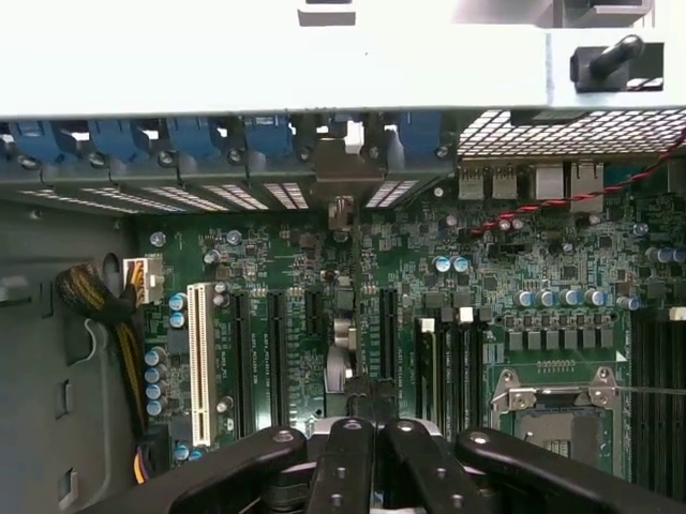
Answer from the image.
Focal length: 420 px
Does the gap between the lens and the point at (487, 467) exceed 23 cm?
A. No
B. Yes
A. No
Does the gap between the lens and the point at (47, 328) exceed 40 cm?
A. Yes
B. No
B. No
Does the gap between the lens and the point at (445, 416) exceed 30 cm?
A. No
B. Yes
A. No
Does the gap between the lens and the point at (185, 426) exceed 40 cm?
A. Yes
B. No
B. No
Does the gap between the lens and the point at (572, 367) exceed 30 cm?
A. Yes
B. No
B. No
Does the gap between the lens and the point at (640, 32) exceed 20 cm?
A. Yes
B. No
B. No
